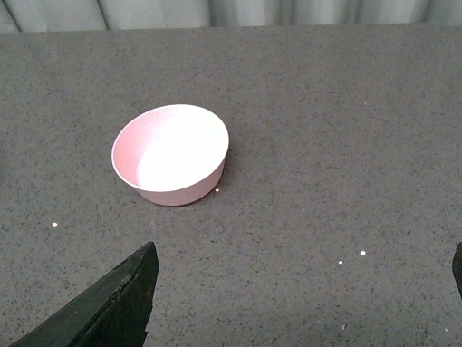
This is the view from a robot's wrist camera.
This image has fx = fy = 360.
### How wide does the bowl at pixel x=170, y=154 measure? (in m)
0.119 meters

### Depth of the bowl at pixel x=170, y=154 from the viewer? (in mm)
426 millimeters

